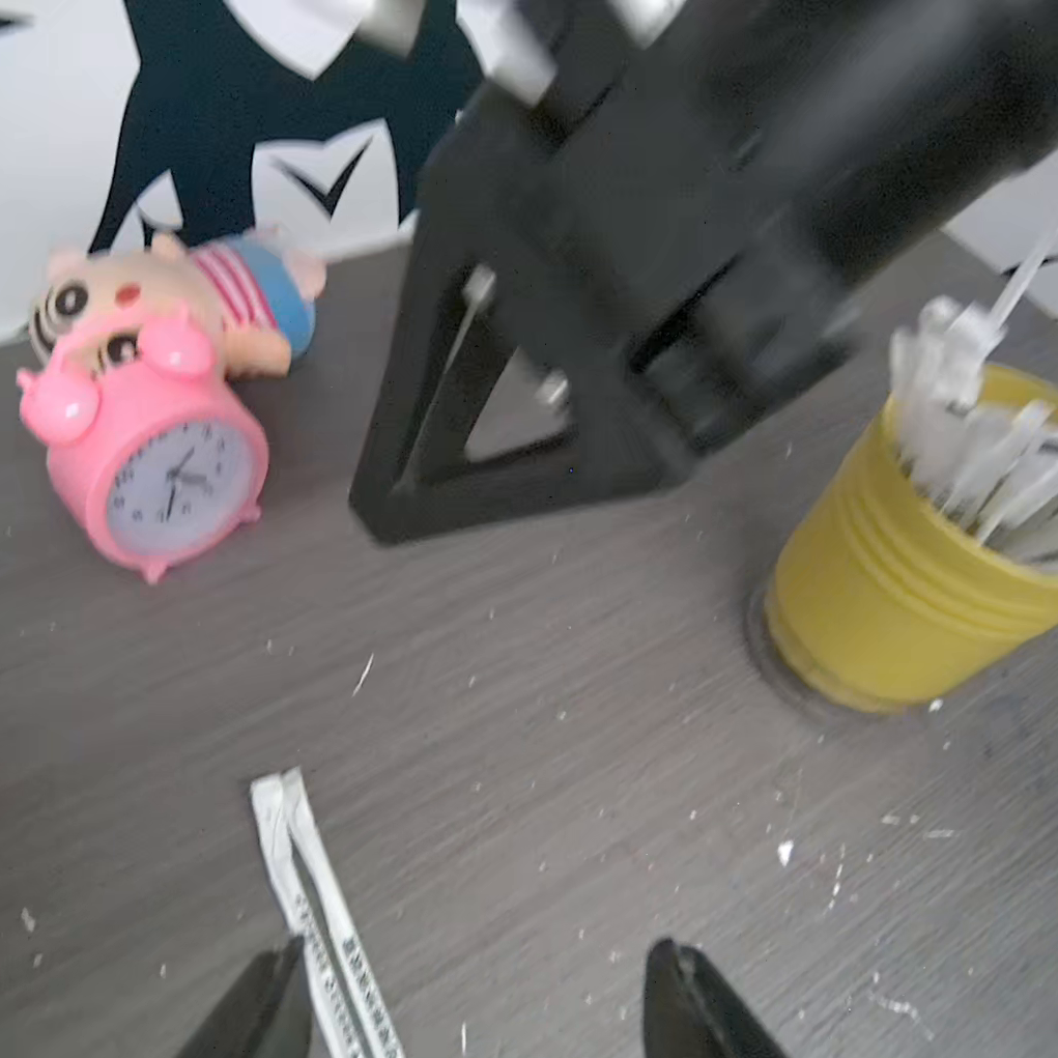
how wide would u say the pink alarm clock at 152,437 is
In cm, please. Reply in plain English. The width across the pink alarm clock at 152,437 works out to 9.7cm.
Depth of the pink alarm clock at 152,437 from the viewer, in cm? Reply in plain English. The pink alarm clock at 152,437 appears at a camera distance of 34.4cm.
